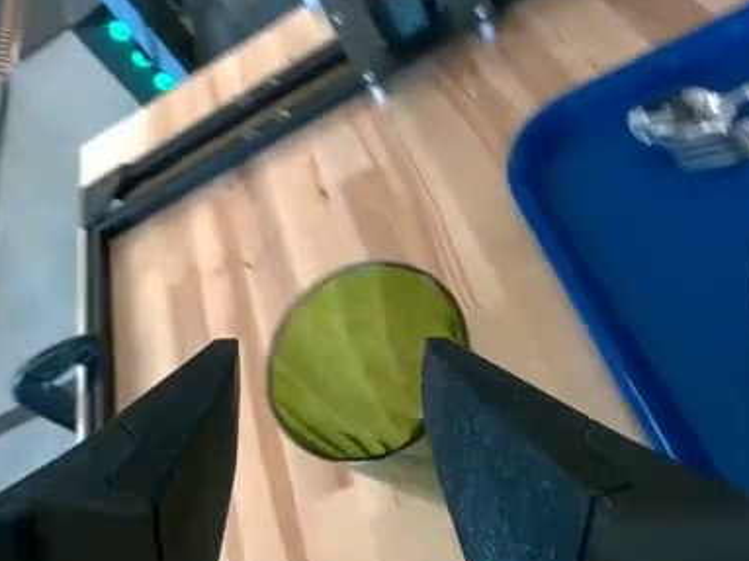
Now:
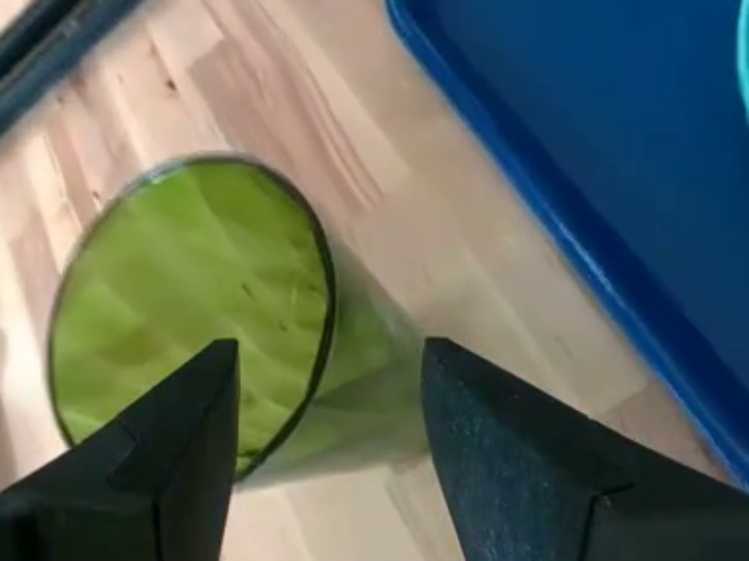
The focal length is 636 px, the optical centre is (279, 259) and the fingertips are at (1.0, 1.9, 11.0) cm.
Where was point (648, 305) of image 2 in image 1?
[664, 416]
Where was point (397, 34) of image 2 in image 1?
[511, 191]
